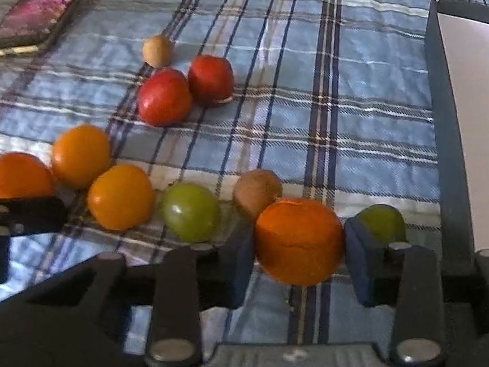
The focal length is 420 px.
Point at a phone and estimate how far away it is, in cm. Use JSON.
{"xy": [49, 4], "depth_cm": 34.7}
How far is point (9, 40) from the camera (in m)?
0.304
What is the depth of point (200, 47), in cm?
30.7
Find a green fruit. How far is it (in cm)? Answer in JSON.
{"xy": [191, 211], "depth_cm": 18.4}
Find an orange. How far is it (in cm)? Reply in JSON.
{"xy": [297, 234], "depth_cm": 12.5}
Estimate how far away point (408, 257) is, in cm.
8.8
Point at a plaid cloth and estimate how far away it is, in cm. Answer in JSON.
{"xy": [316, 19], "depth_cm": 33.9}
